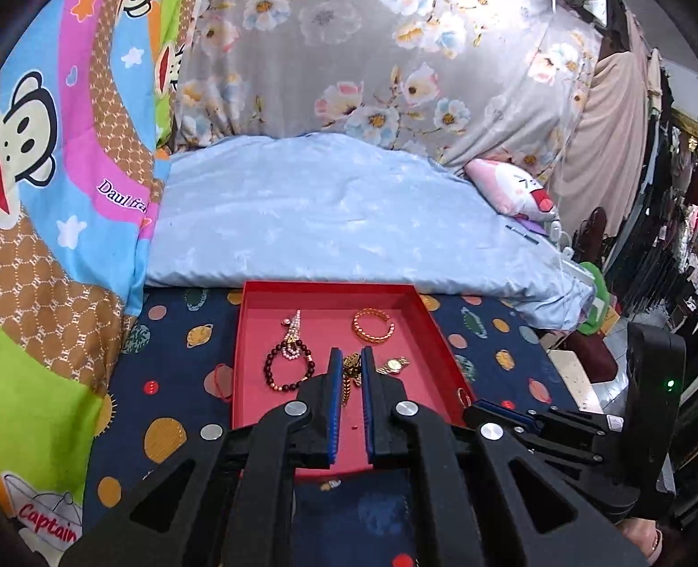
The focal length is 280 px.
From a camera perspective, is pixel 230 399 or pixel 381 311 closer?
pixel 230 399

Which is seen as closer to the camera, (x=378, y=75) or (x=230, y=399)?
(x=230, y=399)

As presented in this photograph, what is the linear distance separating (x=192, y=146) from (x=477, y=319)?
1120mm

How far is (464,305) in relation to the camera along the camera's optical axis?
1.533 ft

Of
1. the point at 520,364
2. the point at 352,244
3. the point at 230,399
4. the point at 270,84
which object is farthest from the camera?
the point at 270,84

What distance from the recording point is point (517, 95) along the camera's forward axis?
32.46 inches

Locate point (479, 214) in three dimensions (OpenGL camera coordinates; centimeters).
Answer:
(44.5, 23.6, -84.5)

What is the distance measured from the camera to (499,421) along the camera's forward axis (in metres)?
0.154

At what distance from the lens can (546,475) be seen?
4.1 cm

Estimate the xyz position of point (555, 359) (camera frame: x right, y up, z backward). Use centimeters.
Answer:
(73.2, -26.8, -75.1)

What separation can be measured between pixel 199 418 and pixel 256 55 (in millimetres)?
1070

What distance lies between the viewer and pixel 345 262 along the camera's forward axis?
0.433m

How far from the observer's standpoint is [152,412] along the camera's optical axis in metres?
0.214

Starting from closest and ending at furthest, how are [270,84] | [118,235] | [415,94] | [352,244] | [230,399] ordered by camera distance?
[230,399] → [118,235] → [352,244] → [270,84] → [415,94]

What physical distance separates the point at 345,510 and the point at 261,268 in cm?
32.2

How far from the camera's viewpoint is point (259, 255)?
401 mm

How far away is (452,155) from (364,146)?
0.408 m

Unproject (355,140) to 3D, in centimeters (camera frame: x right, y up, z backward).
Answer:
(2.7, 57.8, -101.3)

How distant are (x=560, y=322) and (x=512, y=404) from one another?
418 mm

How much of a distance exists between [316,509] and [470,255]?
1.792ft

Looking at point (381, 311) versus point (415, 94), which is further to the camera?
point (415, 94)

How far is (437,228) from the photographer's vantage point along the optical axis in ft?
2.092

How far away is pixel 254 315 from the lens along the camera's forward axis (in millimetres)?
354
